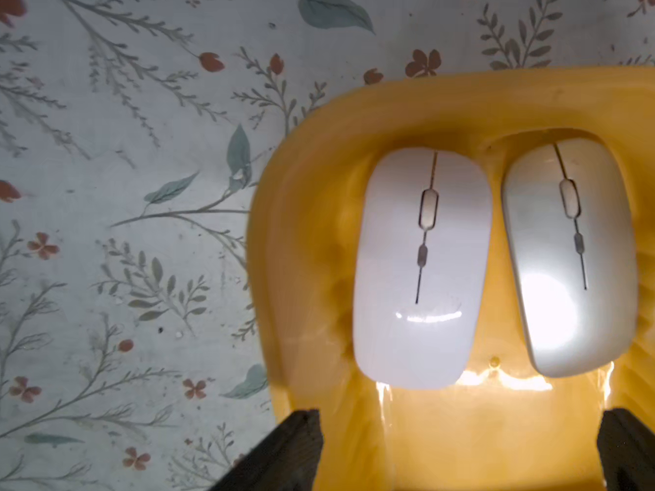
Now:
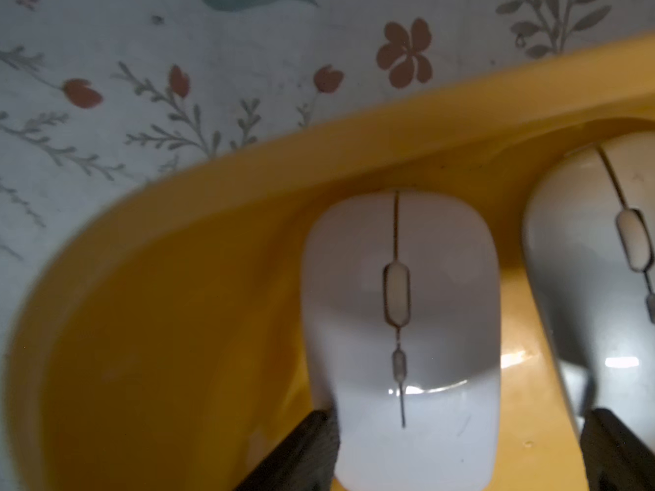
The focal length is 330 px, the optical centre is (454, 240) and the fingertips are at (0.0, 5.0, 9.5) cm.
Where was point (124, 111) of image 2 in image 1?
[236, 77]
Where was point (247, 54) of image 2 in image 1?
[324, 54]
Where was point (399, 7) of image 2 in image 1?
[423, 41]
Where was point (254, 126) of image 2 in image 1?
[319, 99]
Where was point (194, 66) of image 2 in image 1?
[289, 56]
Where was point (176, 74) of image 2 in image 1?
[276, 60]
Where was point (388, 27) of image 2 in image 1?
[415, 52]
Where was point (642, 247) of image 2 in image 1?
[573, 203]
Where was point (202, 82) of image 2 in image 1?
[291, 67]
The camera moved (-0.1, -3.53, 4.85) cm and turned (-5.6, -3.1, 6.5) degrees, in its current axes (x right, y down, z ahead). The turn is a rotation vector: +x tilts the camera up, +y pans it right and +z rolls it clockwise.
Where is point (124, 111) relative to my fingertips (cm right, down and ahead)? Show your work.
In image 1: (236, 77)
Lens distortion: small
Without the rotation = (236, 77) rotated by (5.6, 3.1, -6.5) degrees = (232, 67)
Disparity in x = 232 - 124 = 108 px
Pixels from centre = 232 - 454 = -222 px
Depth = (focal length * move right - pixels from centre * move ahead) / disparity = (330 * (-0.1) - (-222) * 4.85) / 108 = (-33 - (-1076.7)) / 108 = 1043.7 / 108 = 9.7 cm
Right of the camera ~ -9.7 cm
Down from the camera ~ -3.6 cm
Offset = (right, down, depth) - fingertips = (-9.7, -3.6, 9.7) - (0.0, 5.0, 9.5) = (-9.7, -8.6, 0.2) cm
Between the fingers? no
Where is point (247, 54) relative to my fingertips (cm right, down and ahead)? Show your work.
In image 1: (324, 54)
Lens distortion: small
Without the rotation = (324, 54) rotated by (5.6, 3.1, -6.5) degrees = (314, 30)
Disparity in x = 314 - 247 = 67 px
Pixels from centre = 314 - 454 = -140 px
Depth = (focal length * move right - pixels from centre * move ahead) / disparity = (330 * (-0.1) - (-140) * 4.85) / 67 = (-33 - (-679)) / 67 = 646 / 67 = 9.6 cm
Right of the camera ~ -6.0 cm
Down from the camera ~ -5.1 cm
Offset = (right, down, depth) - fingertips = (-6.0, -5.1, 9.6) - (0.0, 5.0, 9.5) = (-6.0, -10.1, 0.1) cm
Between the fingers? no
